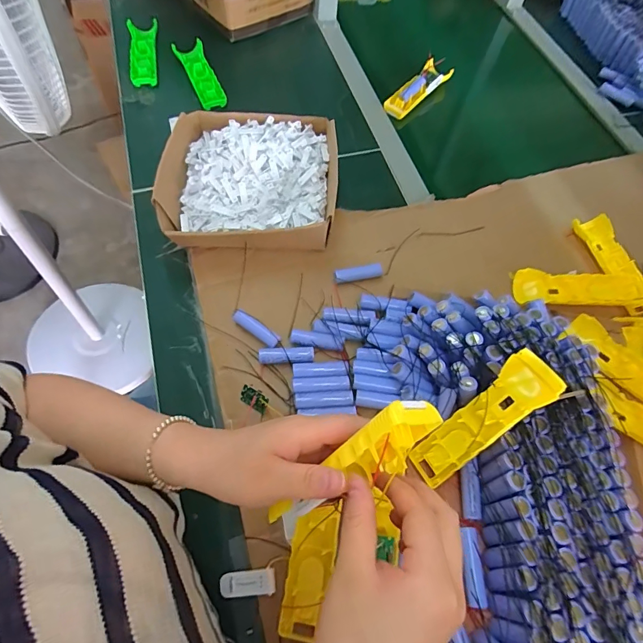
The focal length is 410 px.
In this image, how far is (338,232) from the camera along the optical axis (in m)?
0.584

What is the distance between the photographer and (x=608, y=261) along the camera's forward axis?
0.581 meters

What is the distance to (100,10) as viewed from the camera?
4.029 feet

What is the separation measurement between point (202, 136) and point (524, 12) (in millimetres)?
822

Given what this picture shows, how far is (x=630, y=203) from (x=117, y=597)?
0.836 metres

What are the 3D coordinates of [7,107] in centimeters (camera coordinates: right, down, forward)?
(-36.8, -25.1, 47.6)

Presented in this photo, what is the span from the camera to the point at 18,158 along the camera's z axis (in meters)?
1.468

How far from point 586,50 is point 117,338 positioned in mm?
1350

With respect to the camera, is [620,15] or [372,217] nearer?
[372,217]

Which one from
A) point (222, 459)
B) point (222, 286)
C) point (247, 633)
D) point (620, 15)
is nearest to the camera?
point (222, 459)

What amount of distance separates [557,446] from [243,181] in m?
0.496

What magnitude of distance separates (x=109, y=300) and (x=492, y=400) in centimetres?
115.6

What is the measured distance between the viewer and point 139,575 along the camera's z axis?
24.2 centimetres

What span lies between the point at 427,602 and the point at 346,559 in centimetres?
4.8

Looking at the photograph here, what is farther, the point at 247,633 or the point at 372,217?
the point at 372,217

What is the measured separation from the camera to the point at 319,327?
50.6cm

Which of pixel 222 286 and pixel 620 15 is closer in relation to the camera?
pixel 222 286

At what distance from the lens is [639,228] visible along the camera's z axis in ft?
2.162

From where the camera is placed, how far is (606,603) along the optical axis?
333mm

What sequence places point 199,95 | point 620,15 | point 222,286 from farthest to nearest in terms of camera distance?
1. point 620,15
2. point 199,95
3. point 222,286

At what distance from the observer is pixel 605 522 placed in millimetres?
363

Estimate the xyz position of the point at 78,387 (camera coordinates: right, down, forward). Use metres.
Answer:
(-0.217, 0.059, 0.365)

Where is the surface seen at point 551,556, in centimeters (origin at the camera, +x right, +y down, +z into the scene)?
(19.5, 20.0, 34.6)
